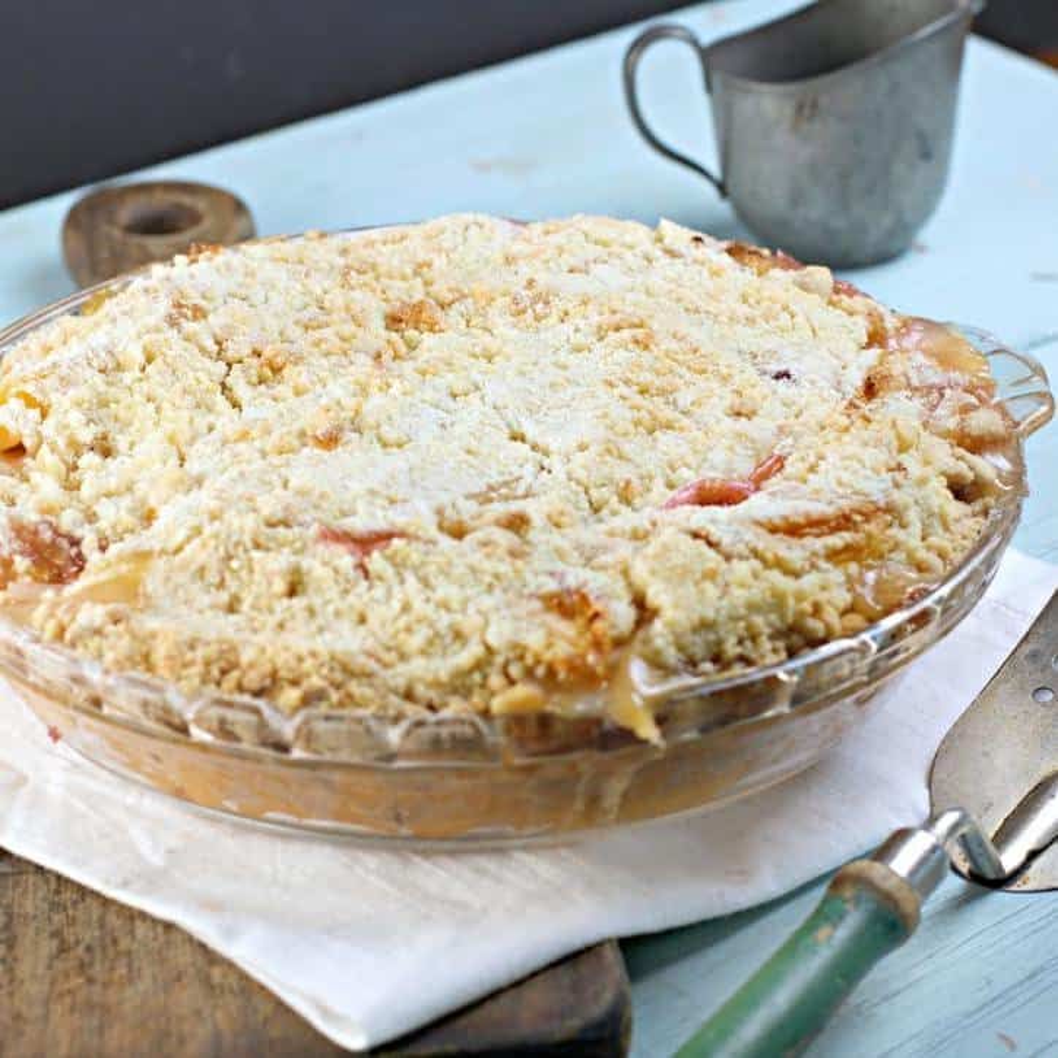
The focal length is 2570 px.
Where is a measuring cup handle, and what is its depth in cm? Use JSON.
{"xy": [633, 97], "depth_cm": 72.8}
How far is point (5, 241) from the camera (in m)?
0.724
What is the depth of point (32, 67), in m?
0.841
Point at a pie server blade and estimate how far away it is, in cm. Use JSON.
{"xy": [1009, 760], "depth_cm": 50.2}
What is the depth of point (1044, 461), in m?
0.604
